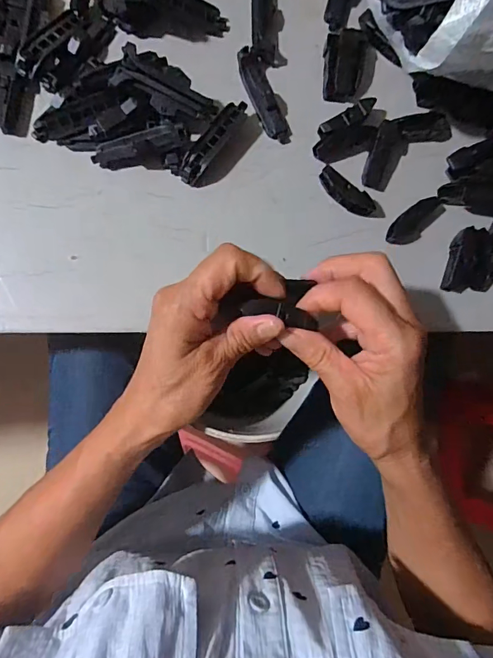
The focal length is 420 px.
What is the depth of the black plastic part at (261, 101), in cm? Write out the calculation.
Endpoints: (243, 47), (284, 144)
True span ~ 8.6 cm
Apparent span = sqrt((284 - 243)**2 + (144 - 47)**2) = 105 px
Depth = focal length * true span / apparent span = 420 * 8.6 / 105 = 34.4 cm
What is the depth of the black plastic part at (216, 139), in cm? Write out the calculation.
Endpoints: (243, 101), (185, 183)
True span ~ 7.9 cm
Apparent span = sqrt((243 - 185)**2 + (183 - 101)**2) = 100 px
Depth = focal length * true span / apparent span = 420 * 7.9 / 100 = 33.2 cm
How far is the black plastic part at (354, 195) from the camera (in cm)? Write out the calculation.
Endpoints: (320, 172), (382, 217)
True span ~ 6.2 cm
Apparent span = sqrt((382 - 320)**2 + (217 - 172)**2) = 77 px
Depth = focal length * true span / apparent span = 420 * 6.2 / 77 = 33.8 cm
